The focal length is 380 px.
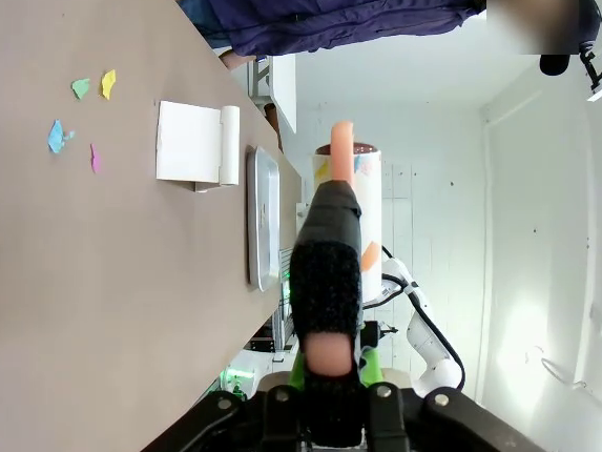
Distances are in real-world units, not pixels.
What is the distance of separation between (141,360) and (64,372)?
139 mm

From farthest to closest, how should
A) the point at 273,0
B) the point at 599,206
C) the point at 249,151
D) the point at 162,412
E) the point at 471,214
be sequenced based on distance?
the point at 471,214 → the point at 599,206 → the point at 249,151 → the point at 273,0 → the point at 162,412

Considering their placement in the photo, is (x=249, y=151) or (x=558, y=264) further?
(x=558, y=264)

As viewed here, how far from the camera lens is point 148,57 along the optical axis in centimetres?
41.0

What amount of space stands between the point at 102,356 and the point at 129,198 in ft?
0.56

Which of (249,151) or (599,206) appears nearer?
(249,151)

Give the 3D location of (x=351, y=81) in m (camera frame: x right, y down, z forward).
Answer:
(0.523, -1.508, 3.771)

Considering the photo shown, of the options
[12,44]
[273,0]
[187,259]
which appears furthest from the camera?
[273,0]

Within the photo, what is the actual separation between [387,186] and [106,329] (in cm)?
397.6

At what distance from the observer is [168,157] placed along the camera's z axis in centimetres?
45.7

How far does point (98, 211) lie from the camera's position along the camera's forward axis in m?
0.33

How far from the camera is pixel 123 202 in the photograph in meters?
0.38

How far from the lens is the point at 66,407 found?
25.9 cm

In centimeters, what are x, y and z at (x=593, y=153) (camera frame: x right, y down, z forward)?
(207.3, -51.2, 211.8)

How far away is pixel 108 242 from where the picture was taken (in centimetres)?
34.9

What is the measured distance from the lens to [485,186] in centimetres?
395.5

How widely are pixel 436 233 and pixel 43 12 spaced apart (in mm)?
4168

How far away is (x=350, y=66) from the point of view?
350.4 cm

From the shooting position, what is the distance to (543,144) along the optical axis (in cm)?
279.3

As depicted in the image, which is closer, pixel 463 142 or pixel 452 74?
pixel 452 74

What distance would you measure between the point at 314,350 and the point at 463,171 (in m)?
4.35

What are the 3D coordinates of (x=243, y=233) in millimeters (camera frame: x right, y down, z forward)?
(-131, 18, 858)

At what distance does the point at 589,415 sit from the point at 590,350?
0.48 metres
